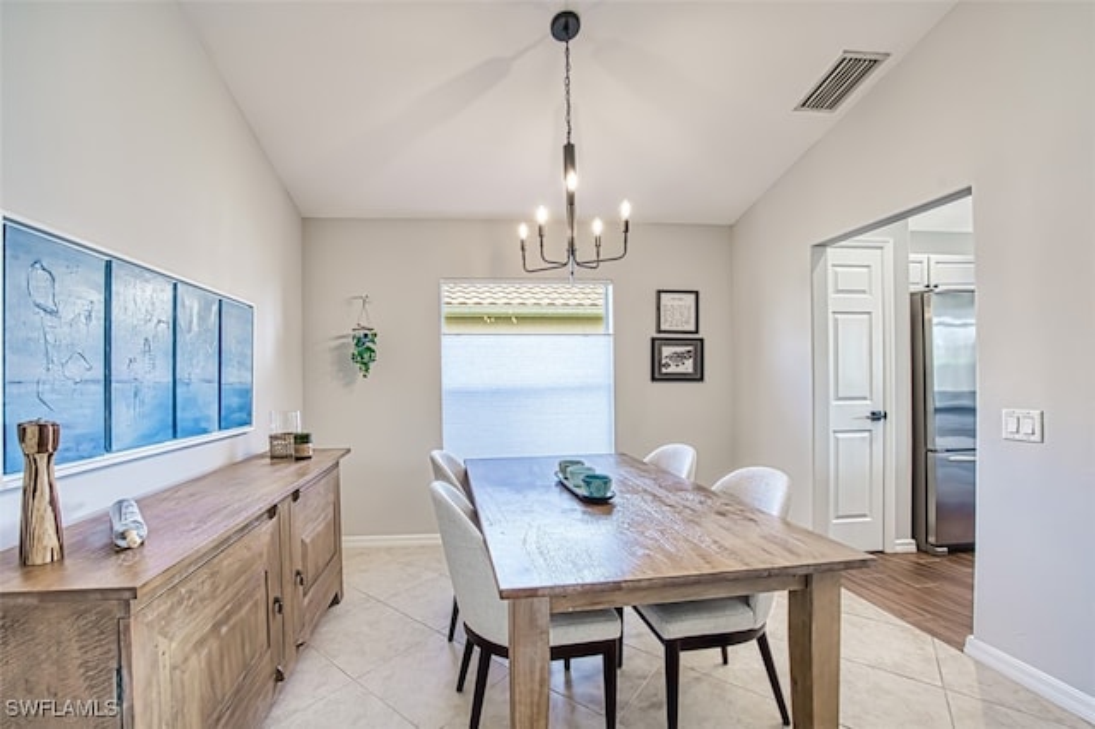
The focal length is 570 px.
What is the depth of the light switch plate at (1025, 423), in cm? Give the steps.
Opposite edges: (1002, 425), (1043, 425)
Actual size ≈ 16.8 cm
Apparent size = 1043 − 1002 = 41 px
Depth = focal length × actual size / apparent size = 570 × 16.8 / 41 = 233.6 cm
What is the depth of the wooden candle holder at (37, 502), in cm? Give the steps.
Opposite edges: (39, 419), (40, 566)
Actual size ≈ 33.3 cm
Apparent size = √((40 − 39)² + (566 − 419)²) = 147 px
Depth = focal length × actual size / apparent size = 570 × 33.3 / 147 = 129.1 cm
